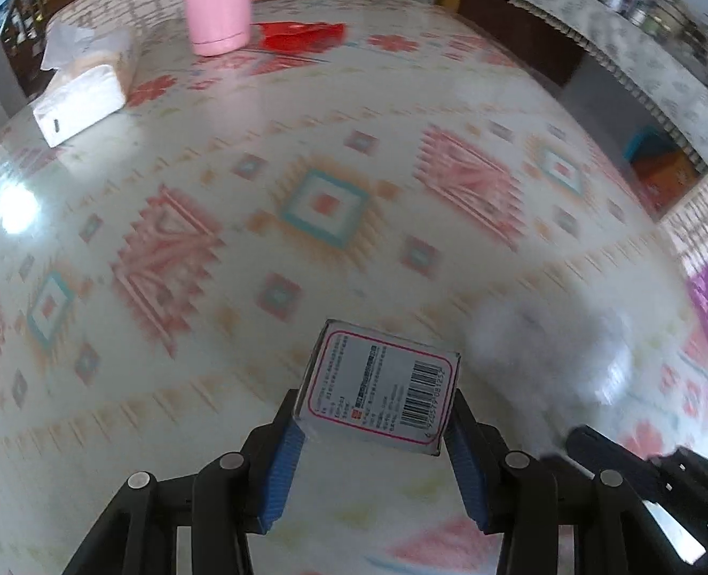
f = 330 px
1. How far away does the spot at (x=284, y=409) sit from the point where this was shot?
Somewhere near 99 mm.
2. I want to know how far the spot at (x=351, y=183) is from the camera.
I'd say 181 mm.
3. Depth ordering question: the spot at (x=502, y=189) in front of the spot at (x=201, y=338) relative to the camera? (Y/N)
N
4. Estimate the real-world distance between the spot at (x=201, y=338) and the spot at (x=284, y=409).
Just about 65 mm.
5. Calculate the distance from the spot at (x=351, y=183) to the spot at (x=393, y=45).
Looks like 221 mm.
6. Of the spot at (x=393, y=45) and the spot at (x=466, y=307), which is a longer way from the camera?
The spot at (x=393, y=45) sits farther back.
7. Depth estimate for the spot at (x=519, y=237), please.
Estimated at 174 mm.
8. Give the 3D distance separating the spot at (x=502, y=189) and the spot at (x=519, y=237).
It comes to 37 mm.
